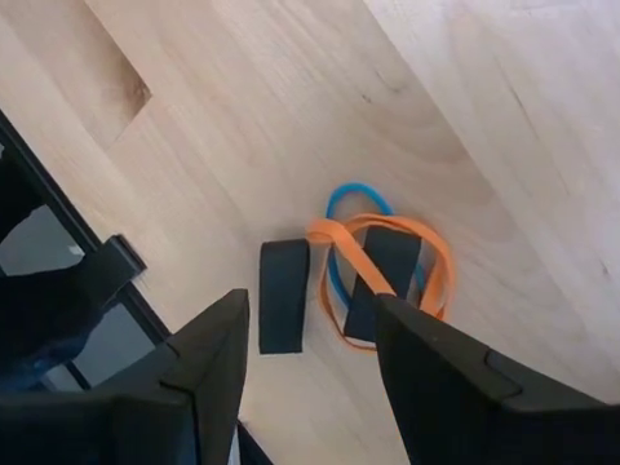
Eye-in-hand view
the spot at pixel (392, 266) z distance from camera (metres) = 0.159
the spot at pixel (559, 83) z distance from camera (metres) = 0.137
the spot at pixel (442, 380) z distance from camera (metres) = 0.073
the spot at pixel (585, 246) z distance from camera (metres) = 0.151
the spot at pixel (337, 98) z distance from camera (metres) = 0.161
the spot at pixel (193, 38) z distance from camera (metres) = 0.170
